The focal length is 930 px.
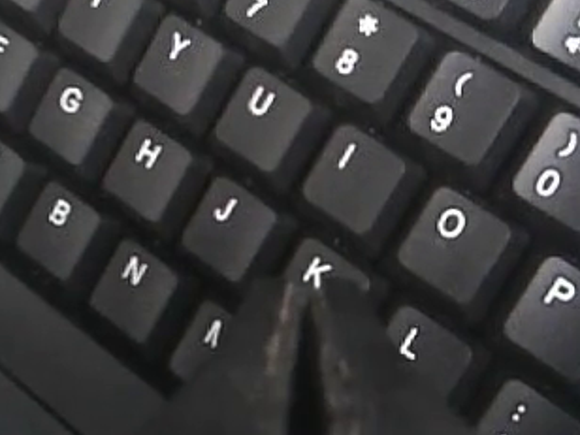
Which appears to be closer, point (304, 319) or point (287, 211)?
point (304, 319)

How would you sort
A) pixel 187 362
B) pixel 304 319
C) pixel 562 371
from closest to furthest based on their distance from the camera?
pixel 304 319 < pixel 562 371 < pixel 187 362

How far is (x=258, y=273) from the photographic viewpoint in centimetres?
15.8

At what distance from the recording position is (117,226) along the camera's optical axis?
16.9 centimetres

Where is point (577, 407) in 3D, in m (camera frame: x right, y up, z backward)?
(0.043, -0.028, -0.142)

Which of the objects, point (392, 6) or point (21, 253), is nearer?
point (392, 6)

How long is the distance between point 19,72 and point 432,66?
0.078 metres

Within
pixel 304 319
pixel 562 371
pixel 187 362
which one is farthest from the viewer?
pixel 187 362

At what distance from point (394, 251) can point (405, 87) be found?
0.088 ft

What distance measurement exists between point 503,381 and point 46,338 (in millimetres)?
83

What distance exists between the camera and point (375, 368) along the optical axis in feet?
0.305

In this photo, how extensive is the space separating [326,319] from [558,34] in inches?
2.53

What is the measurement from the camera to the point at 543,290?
0.141 m

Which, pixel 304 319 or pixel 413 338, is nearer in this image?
pixel 304 319

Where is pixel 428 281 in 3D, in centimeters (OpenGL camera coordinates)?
(2.2, -1.0, -14.8)

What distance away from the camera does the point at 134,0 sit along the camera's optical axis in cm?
16.5

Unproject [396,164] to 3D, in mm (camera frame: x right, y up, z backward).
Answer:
(17, 8, -149)

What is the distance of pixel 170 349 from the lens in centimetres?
16.6

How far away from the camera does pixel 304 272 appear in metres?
0.155

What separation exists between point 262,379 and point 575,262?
0.227 ft

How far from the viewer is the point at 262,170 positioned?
15.7cm

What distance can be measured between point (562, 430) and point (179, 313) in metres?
0.065

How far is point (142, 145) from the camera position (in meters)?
0.166
